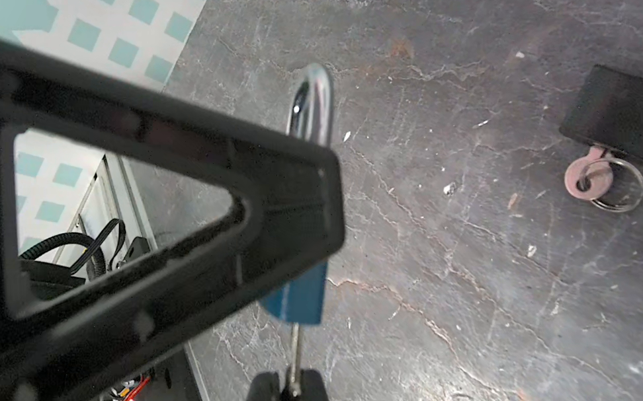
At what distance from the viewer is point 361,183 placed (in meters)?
0.267

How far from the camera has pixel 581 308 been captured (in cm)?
18.1

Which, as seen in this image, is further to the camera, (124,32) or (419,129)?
(124,32)

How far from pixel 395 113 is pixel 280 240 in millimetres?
198

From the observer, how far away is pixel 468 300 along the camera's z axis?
210mm

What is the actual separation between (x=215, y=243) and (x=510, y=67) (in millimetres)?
192

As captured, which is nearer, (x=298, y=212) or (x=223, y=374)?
(x=298, y=212)

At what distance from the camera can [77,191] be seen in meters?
0.609

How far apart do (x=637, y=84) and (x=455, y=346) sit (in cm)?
12.3

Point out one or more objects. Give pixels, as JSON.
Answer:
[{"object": "thin key", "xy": [293, 349]}]

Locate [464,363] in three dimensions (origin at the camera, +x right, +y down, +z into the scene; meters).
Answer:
(0.061, 0.065, 0.207)

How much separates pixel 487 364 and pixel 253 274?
0.158 meters

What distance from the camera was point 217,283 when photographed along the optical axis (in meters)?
0.073

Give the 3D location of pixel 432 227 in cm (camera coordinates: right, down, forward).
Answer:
(5.5, 1.2, 23.0)

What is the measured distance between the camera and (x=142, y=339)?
68 mm

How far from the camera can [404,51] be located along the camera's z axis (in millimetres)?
264

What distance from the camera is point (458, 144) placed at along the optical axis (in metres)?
0.228

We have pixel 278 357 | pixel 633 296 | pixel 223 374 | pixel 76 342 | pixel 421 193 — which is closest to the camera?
pixel 76 342
